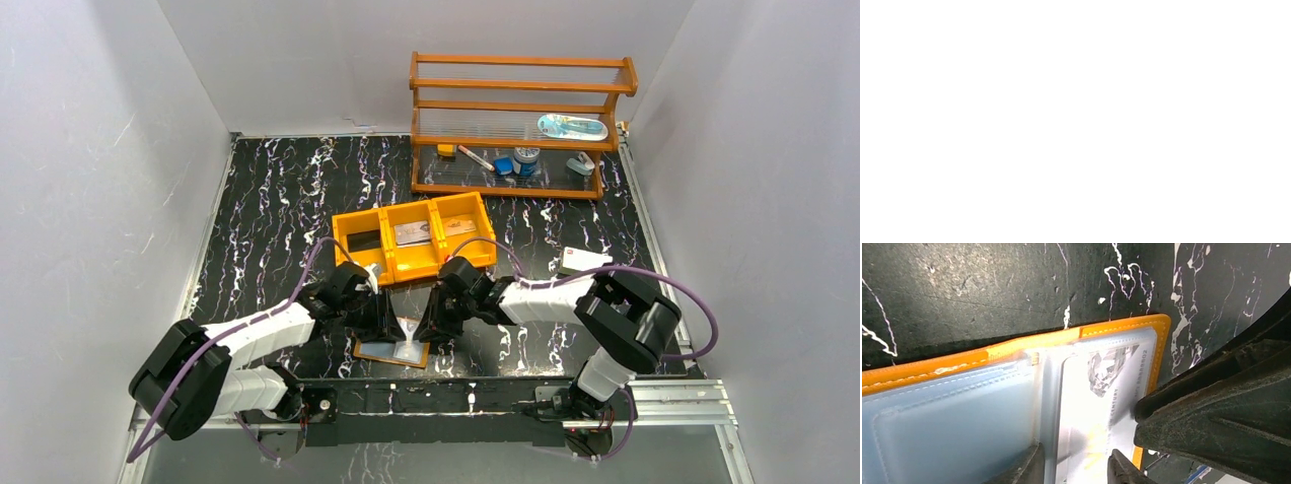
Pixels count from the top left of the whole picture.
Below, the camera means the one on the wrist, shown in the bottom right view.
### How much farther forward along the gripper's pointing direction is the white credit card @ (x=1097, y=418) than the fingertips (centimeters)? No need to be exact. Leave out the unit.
2

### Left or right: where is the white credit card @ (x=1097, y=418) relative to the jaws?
right

